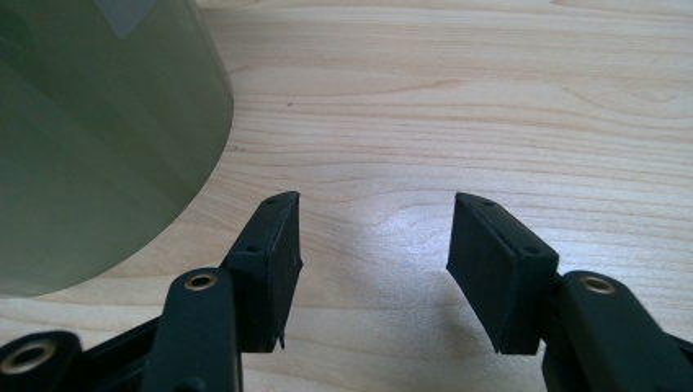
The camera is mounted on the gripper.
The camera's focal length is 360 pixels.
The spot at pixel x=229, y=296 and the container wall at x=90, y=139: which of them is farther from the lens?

container wall at x=90, y=139

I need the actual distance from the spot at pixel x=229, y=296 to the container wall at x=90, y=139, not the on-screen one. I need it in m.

0.084

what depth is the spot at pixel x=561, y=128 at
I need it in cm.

14.6

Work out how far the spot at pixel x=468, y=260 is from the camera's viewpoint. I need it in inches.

3.5

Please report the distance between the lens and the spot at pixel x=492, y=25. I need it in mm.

182

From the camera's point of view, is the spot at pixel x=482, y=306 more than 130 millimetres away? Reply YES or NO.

NO

